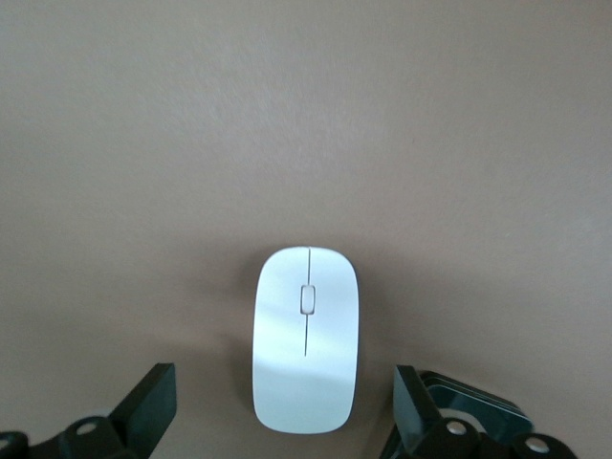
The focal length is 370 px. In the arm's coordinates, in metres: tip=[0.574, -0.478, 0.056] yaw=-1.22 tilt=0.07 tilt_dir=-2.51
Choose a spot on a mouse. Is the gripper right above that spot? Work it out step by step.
Mouse: pixel (307, 298)
Going straight down, the gripper lands at: (288, 334)
Error right in the image: about 0.010 m
Error up in the image: about 0.020 m
Image right, in the arm's axes = (cos(yaw), sin(yaw)) = (cos(-1.22), sin(-1.22)) = (0.344, -0.939)
Image up, in the arm's axes = (-sin(yaw), cos(yaw)) = (0.939, 0.344)
Move = error right * image right + error up * image up = 0.010 * (0.344, -0.939) + 0.020 * (0.939, 0.344) = (0.022, -0.003) m
Goal = tip + move = (0.574, -0.478) + (0.022, -0.003) = (0.596, -0.481) m
Distance to move = sqrt(0.022^2 + (-0.003)^2) = 0.022 m
Lined up (within 0.02 m)? 0.022 >= 0.02, so no
